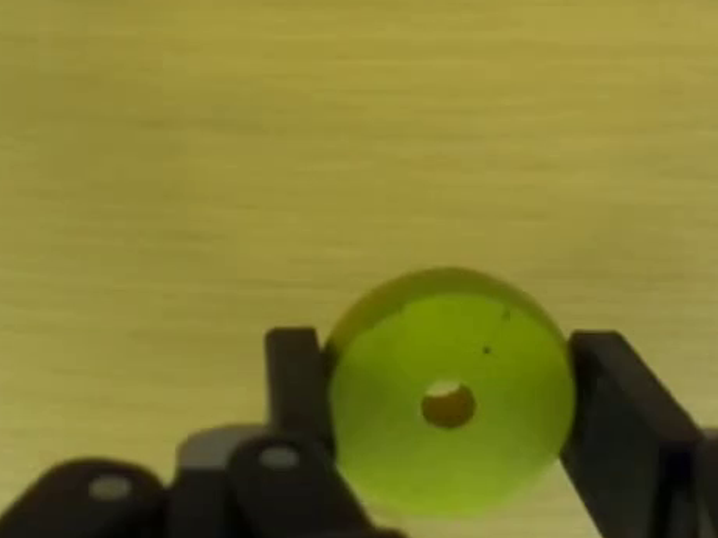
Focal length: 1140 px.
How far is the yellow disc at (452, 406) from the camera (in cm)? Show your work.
True span ≈ 3.6 cm
Opposite edges: (437, 269), (465, 517)
Apparent span = √((465 - 437)² + (517 - 269)²) = 250 px
Depth = focal length · true span / apparent span = 1140 · 3.6 / 250 = 16.4 cm
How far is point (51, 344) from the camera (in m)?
0.297
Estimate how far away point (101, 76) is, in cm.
27.1
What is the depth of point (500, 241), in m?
0.280
